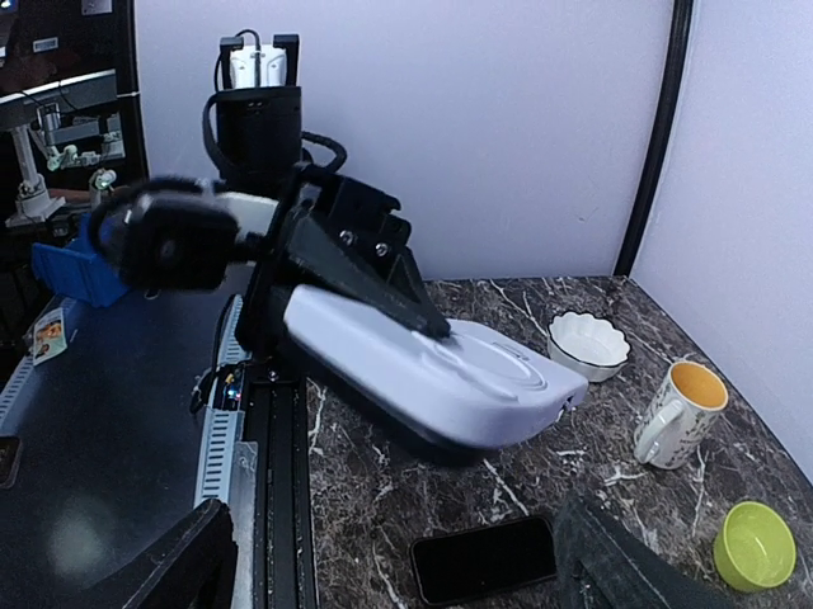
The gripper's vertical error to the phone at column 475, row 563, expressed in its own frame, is 12 inches down.
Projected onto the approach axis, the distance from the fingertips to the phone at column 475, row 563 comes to 6 inches.
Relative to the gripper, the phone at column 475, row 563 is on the right.
